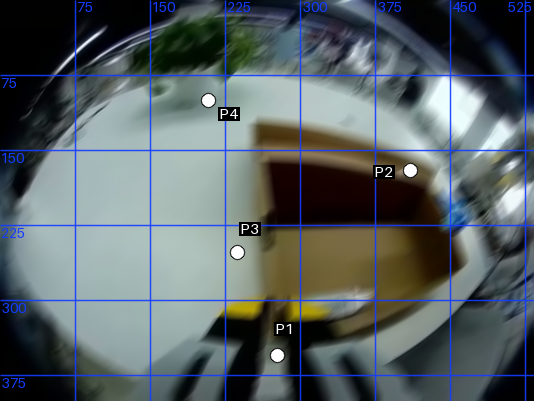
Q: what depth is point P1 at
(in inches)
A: 5.7
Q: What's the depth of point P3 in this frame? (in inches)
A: 8.0
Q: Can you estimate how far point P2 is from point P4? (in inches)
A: 21.8
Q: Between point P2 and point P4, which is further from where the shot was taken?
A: point P4
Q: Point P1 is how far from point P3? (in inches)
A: 5.1
